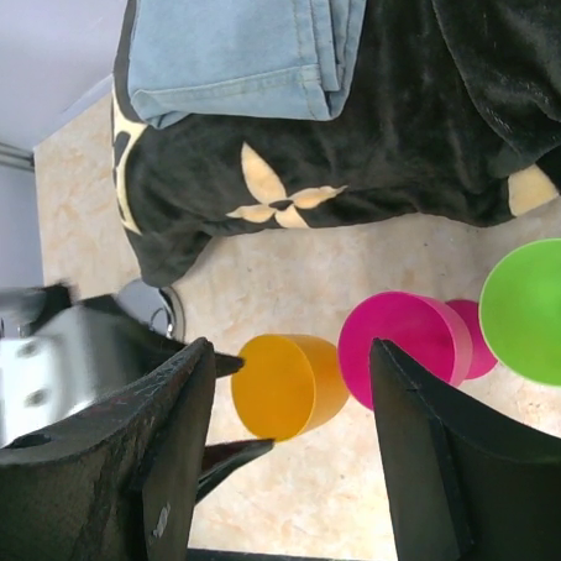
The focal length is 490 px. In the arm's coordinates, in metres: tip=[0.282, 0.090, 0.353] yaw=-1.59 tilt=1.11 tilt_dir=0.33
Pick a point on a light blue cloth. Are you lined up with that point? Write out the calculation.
Light blue cloth: pixel (266, 48)
Spot straight below the gripper: (461, 344)
Gap right in the image ≈ -0.102 m
Gap up in the image ≈ 0.194 m
Image right, in the arm's axes = (cos(yaw), sin(yaw)) = (cos(-1.59), sin(-1.59)) = (-0.019, -1.000)
Image up, in the arm's axes = (-sin(yaw), cos(yaw)) = (1.000, -0.019)
Move = gap right * image right + gap up * image up = -0.102 * (-0.019, -1.000) + 0.194 * (1.000, -0.019) = (0.196, 0.098) m
Goal = tip + move = (0.282, 0.090) + (0.196, 0.098) = (0.478, 0.188) m
Length of the move = sqrt(0.196^2 + 0.098^2) = 0.219 m
Lined up (within 0.02 m)? 0.219 >= 0.02, so no
